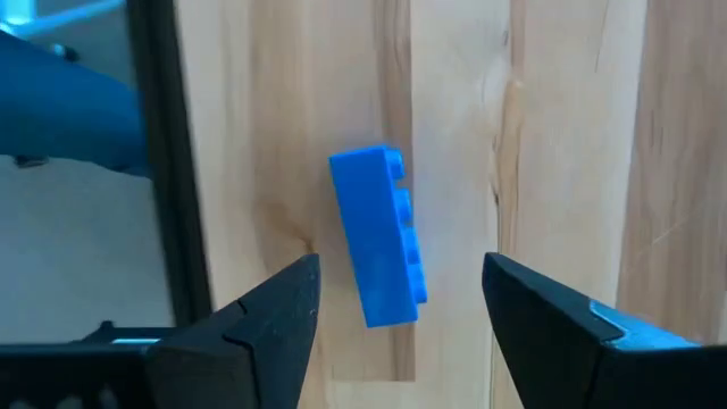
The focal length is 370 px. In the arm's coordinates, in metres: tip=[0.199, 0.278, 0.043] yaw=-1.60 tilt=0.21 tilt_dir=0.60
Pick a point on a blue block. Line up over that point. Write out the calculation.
Blue block: pixel (381, 235)
Going straight down, the gripper lands at: (409, 247)
Gap right in the picture ≈ -0.010 m
Gap up in the picture ≈ 0.005 m
Picture right, in the arm's axes = (cos(yaw), sin(yaw)) = (cos(-1.60), sin(-1.60)) = (-0.029, -1.000)
Picture up, in the arm's axes = (-sin(yaw), cos(yaw)) = (1.000, -0.029)
Move = gap right × picture right + gap up × picture up = -0.010 × (-0.029, -1.000) + 0.005 × (1.000, -0.029) = (0.005, 0.010) m
Goal = tip + move = (0.199, 0.278) + (0.005, 0.010) = (0.204, 0.288) m
Length of the move = √(0.005² + 0.010²) = 0.011 m
Already lined up (within 0.02 m)? 0.011 < 0.02, so yes
